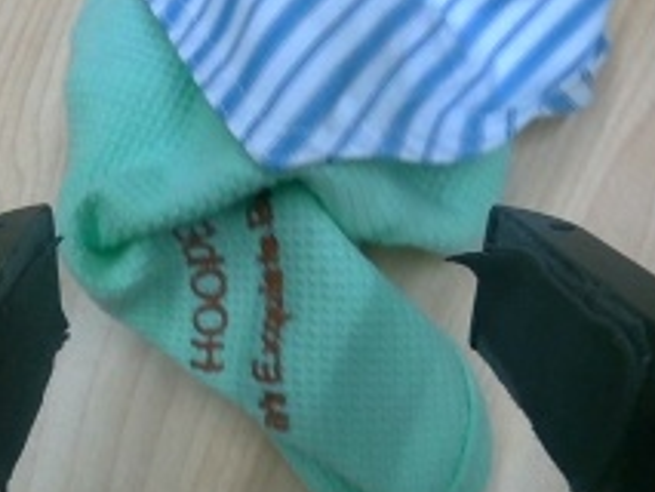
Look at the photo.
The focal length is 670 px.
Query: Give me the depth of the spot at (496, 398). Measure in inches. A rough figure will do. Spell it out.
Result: six inches
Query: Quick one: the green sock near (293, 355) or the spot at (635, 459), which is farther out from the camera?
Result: the green sock near (293, 355)
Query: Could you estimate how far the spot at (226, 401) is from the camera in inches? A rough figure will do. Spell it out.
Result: six inches
